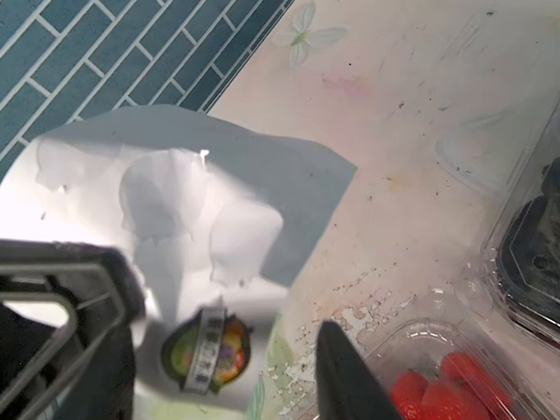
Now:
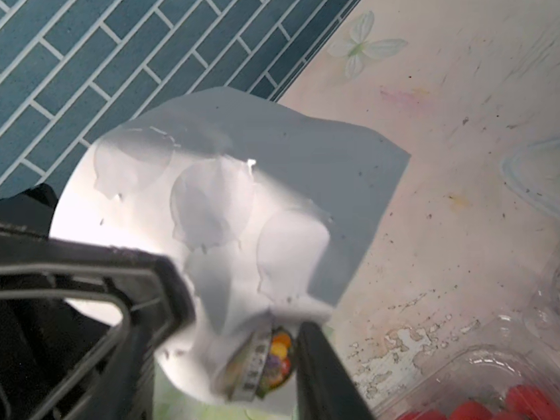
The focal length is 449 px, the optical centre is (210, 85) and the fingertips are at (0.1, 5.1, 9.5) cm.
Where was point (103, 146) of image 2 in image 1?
[46, 140]
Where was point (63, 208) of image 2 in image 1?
out of view
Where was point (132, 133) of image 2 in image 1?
[76, 129]
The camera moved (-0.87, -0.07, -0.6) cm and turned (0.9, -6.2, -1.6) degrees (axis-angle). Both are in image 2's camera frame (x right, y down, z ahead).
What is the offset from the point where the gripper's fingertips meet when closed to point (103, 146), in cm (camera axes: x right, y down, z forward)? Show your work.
In image 1: (46, 140)
Lens distortion: small
With the camera's turn undone = (46, 140) rotated by (-0.9, 6.2, 1.6) degrees = (97, 141)
Shift in x = 97 - 103 = -6 px, too small to triangulate
Depth ~ 10.8 cm
Right of the camera = (x - centre x) * depth / focal length = (103 - 210) * 10.8 / 449 = -2.6 cm
Down from the camera = (y - centre y) * depth / focal length = (146 - 85) * 10.8 / 449 = 1.5 cm
Offset = (right, down, depth) - fingertips = (-2.6, 1.5, 10.8) - (0.1, 5.1, 9.5) = (-2.7, -3.6, 1.3) cm
Is that point where the fingertips would close? no
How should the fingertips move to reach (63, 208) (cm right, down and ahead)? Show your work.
In image 1: out of view, so can't triangulate
Depth ~ 10.7 cm
Right of the camera ~ -3.5 cm
Down from the camera ~ 2.7 cm
Offset = (right, down, depth) - fingertips = (-3.5, 2.7, 10.7) - (0.1, 5.1, 9.5) = (-3.6, -2.4, 1.2) cm
Is that point where the fingertips would close? no
